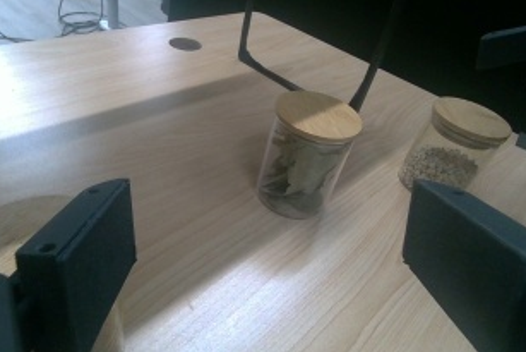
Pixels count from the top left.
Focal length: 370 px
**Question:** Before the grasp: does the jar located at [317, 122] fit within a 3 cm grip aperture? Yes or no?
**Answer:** No

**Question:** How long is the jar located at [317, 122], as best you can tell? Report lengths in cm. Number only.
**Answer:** 10.1

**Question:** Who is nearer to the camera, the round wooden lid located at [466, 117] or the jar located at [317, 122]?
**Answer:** jar

